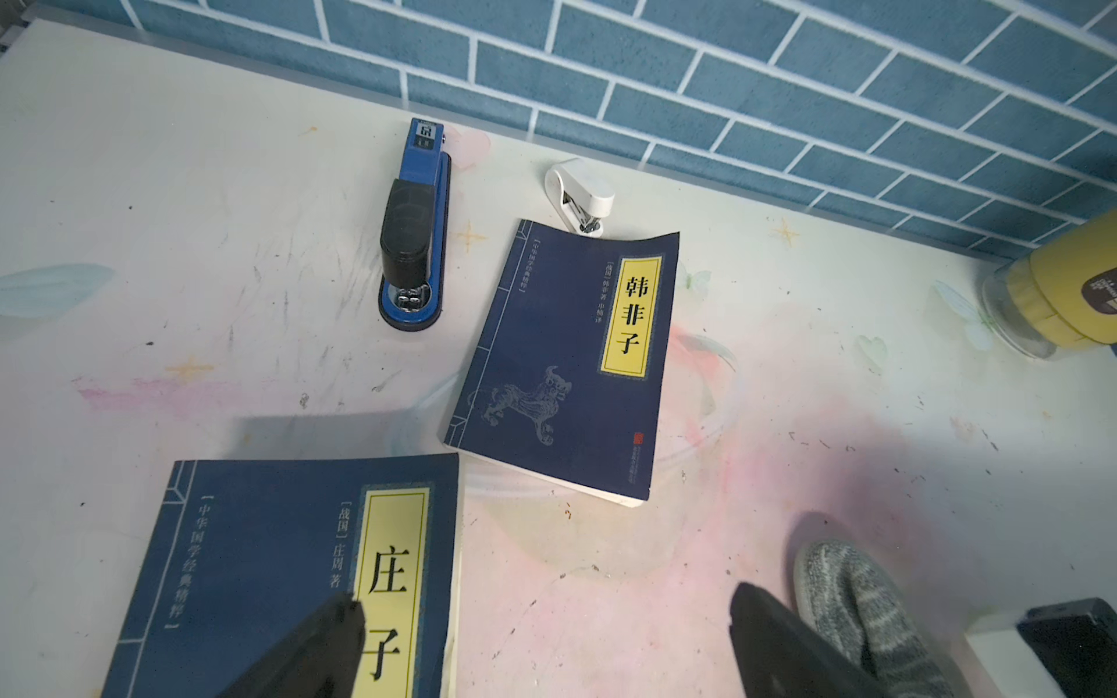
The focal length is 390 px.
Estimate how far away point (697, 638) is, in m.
0.238
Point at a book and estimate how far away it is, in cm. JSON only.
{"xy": [556, 410], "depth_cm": 25.7}
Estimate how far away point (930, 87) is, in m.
0.343
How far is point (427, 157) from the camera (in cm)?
26.7
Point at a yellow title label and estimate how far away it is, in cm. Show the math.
Position in the image: (637, 280)
Opposite edges: (622, 375), (641, 258)
Apparent span = √((641 - 622)² + (375 - 258)²) = 119 px
Real span ≈ 8.9 cm
Distance = focal length × real span / apparent span = 390 × 8.9 / 119 = 29.2 cm
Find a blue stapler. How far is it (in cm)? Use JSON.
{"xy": [413, 234], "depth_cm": 22.5}
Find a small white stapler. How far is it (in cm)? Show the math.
Position in the image: (579, 195)
Opposite edges: (559, 213), (606, 182)
Apparent span = √((606 - 559)² + (213 - 182)²) = 56 px
Real span ≈ 4.5 cm
Distance = focal length × real span / apparent span = 390 × 4.5 / 56 = 31.3 cm
